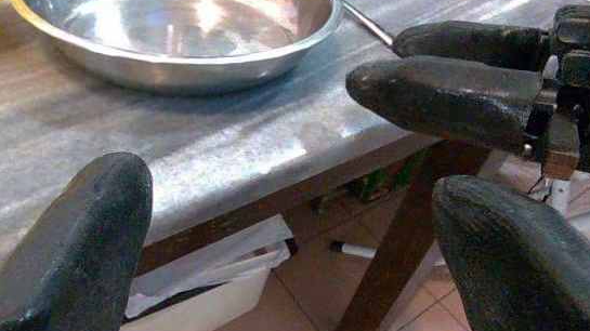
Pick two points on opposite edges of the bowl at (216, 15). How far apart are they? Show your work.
Physical size ≈ 15.1 cm
Endpoints: (11, 3), (338, 23)
Size in the image = √((338 - 11)² + (23 - 3)²) = 328 px
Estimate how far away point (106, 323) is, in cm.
7.6
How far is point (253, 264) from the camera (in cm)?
71.2
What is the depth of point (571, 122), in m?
0.121
